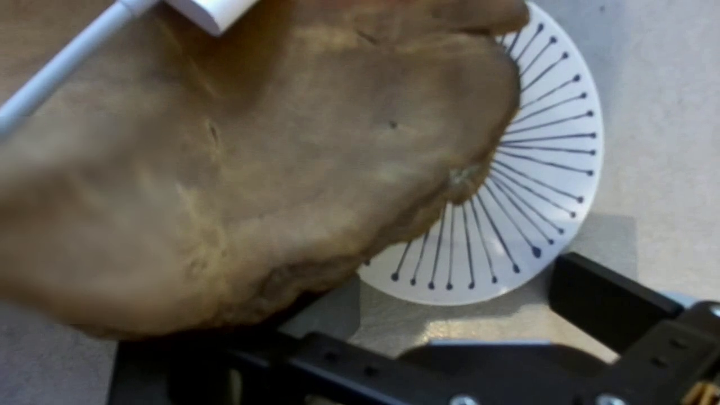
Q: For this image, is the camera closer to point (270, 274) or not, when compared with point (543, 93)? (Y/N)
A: Y
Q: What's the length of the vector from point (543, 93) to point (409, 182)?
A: About 7.8cm apart.
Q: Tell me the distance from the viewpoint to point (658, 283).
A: 14.7cm, roughly.
